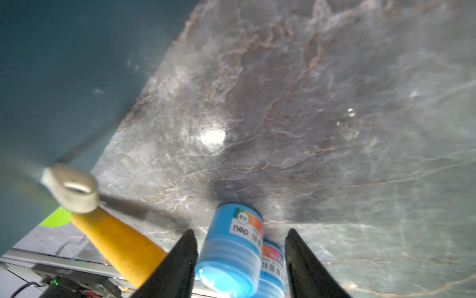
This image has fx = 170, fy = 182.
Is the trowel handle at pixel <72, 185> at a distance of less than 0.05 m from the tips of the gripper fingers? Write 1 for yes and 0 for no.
0
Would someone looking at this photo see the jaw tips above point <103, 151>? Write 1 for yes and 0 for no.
0
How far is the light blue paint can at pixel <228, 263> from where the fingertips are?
About 0.7 in
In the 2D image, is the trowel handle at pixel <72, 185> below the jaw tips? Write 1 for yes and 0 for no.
0
